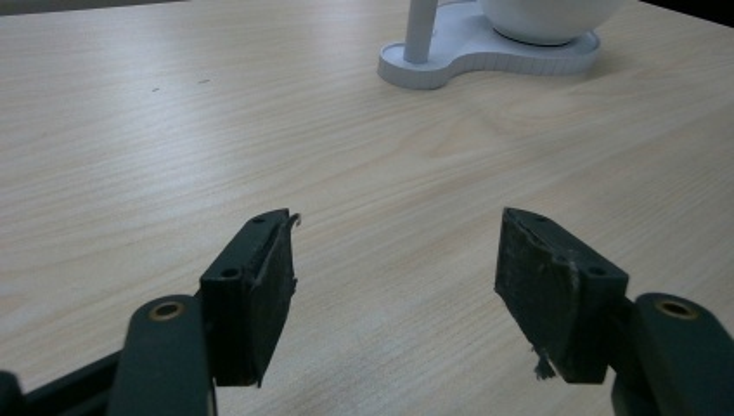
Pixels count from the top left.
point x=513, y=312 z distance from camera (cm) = 9.5
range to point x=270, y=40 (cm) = 34.7
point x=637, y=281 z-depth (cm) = 17.4
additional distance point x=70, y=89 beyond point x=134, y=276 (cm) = 10.3
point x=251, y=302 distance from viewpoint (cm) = 7.1
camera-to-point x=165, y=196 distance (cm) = 18.7
